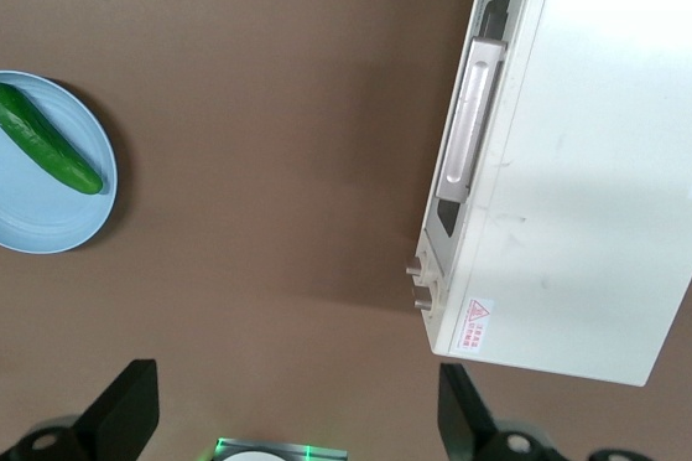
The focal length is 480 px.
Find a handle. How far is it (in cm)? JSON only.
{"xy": [487, 52], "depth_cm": 36.9}
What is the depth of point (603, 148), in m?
0.37
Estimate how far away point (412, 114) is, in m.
0.57
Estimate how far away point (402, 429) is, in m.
0.71
